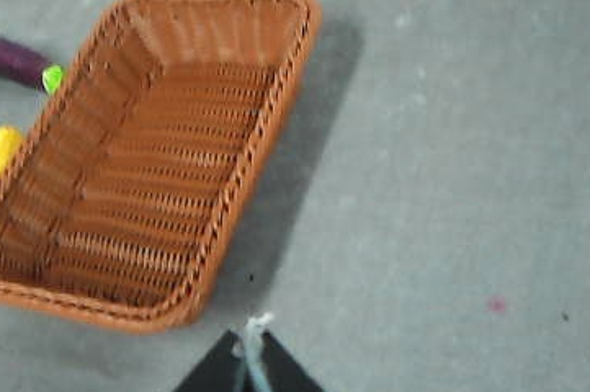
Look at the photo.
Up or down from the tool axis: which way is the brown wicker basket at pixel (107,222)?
down

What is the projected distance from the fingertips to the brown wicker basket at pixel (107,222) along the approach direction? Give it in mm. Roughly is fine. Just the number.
397

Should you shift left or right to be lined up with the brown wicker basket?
left

